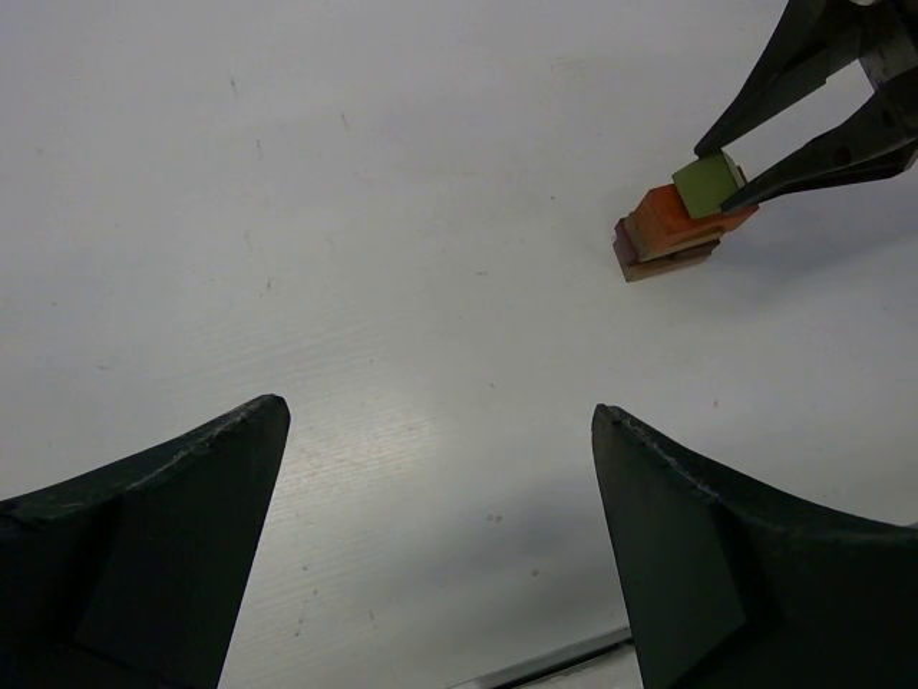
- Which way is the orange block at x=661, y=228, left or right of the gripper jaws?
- Right for the orange block at x=661, y=228.
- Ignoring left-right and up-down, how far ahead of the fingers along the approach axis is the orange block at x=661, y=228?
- Still 180 millimetres.
